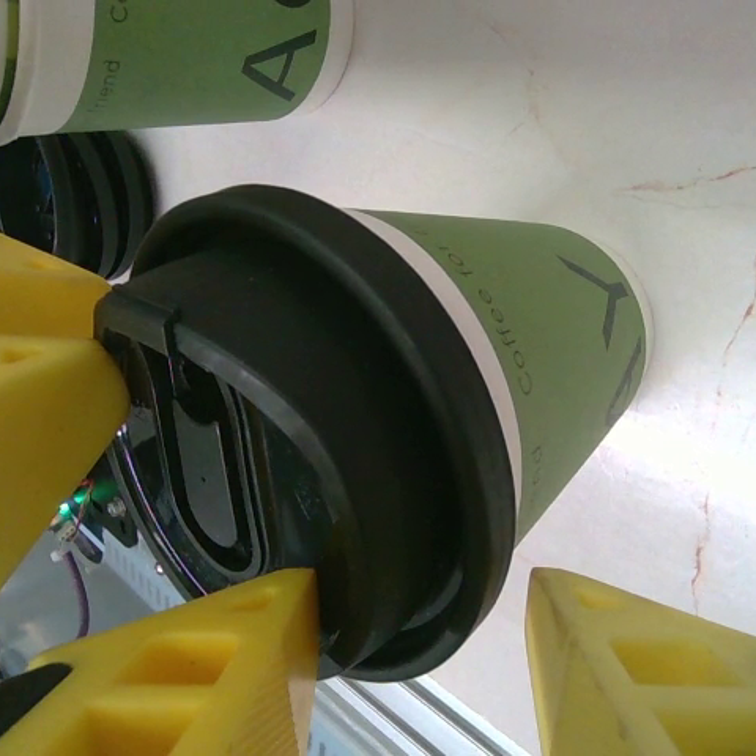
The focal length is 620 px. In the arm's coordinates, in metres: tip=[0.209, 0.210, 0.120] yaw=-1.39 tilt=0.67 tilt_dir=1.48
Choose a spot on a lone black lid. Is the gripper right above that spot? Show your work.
Lone black lid: pixel (59, 197)
Where the gripper would land: (426, 599)
Offset right in the picture ≈ -0.248 m
Offset up in the picture ≈ 0.056 m
Picture right, in the arm's axes = (cos(yaw), sin(yaw)) = (cos(-1.39), sin(-1.39)) = (0.180, -0.984)
Picture up, in the arm's axes = (-sin(yaw), cos(yaw)) = (0.984, 0.180)
Move = offset right × picture right + offset up × picture up = -0.248 × (0.180, -0.984) + 0.056 × (0.984, 0.180) = (0.010, 0.254) m
New position = tip + move = (0.209, 0.210) + (0.010, 0.254) = (0.219, 0.464) m
Length of the move = √(0.010² + 0.254²) = 0.254 m
Lined up (within 0.02 m)? 0.254 ≥ 0.02, so no
